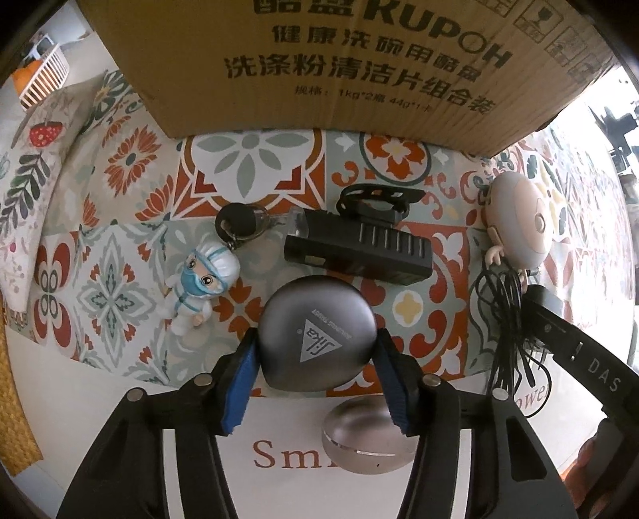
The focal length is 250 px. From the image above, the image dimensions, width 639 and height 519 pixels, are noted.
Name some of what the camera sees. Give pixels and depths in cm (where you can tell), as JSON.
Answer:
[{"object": "bench", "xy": [86, 395]}, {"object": "grey rounded case", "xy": [317, 333], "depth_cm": 10.0}]

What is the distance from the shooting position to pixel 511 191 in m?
0.12

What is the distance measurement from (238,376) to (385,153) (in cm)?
14.6

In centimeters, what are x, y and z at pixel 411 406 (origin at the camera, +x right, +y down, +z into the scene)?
(3.1, 4.4, 6.7)

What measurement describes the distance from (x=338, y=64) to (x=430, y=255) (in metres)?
0.10

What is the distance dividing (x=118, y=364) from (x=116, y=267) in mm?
65

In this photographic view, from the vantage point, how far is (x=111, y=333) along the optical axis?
0.380 feet

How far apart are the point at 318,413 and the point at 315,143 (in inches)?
6.27

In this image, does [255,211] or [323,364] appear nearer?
[323,364]

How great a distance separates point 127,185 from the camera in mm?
123

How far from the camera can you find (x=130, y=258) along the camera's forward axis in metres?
0.12

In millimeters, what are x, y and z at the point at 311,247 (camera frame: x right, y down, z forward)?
(-2, -10, 104)

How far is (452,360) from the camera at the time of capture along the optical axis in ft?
0.43

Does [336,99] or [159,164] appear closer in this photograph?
[336,99]

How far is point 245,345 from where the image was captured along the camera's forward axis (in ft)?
0.33

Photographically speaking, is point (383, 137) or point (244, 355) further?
point (383, 137)

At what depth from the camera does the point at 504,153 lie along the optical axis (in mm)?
150

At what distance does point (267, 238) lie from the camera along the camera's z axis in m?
0.13
